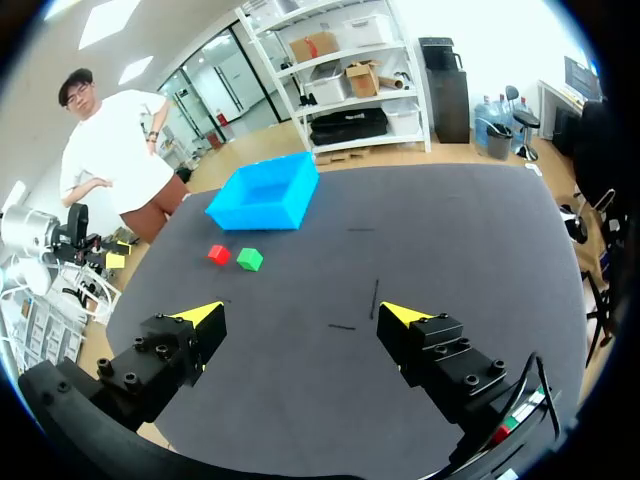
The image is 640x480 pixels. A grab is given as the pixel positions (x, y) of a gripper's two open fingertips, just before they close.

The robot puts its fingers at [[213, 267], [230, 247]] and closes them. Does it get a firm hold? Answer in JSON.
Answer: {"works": true}

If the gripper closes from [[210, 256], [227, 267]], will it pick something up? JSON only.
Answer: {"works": true}

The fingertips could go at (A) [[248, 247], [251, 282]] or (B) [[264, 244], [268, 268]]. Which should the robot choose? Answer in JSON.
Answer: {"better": "A", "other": "slips"}

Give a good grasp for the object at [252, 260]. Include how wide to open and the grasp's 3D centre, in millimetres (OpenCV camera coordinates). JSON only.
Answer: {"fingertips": [[249, 280], [260, 246]], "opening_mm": 75, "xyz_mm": [-98, 54, 380]}

